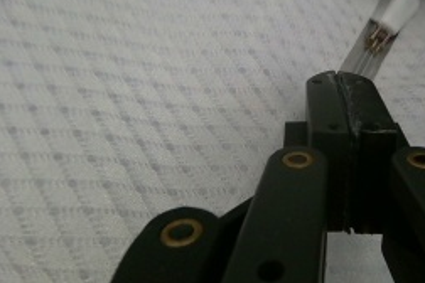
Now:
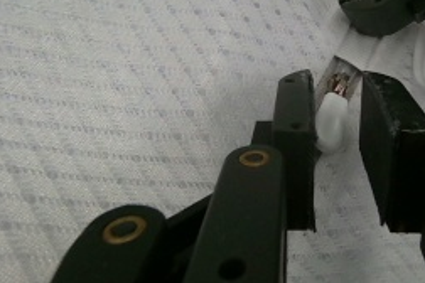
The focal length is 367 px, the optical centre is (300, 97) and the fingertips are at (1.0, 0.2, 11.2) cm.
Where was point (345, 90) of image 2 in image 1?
[379, 47]
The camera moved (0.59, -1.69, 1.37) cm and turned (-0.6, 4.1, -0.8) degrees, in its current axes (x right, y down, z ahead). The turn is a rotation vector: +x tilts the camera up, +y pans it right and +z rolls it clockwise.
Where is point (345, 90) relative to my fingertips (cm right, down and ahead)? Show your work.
Same point in image 1: (379, 47)
Lens distortion: small
Without the rotation = (379, 47) rotated by (0.6, -4.1, 0.8) degrees = (353, 45)
Disparity in y = 45 − 90 = -45 px
Pixels from centre = 45 − 97 = -52 px
Depth = (focal length × move down − pixels from centre × move ahead) ÷ disparity = (367 × (-1.69) − (-52) × 1.37) ÷ (-45) = (-620.23 − (-71.24)) ÷ (-45) = -548.99 ÷ (-45) = 12.2 cm
Right of the camera = (x − centre x) × depth ÷ focal length = (345 − 300) × 12.2 ÷ 367 = 1.5 cm
Down from the camera = (y − centre y) × depth ÷ focal length = (90 − 97) × 12.2 ÷ 367 = -0.2 cm
Offset = (right, down, depth) − fingertips = (1.5, -0.2, 12.2) − (1.0, 0.2, 11.2) = (0.5, -0.4, 1.0) cm
Between the fingers? maybe
